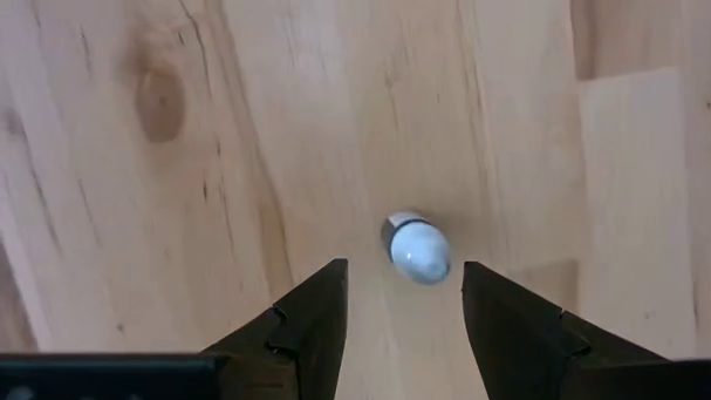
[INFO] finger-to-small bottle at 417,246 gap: 1.0 centimeters
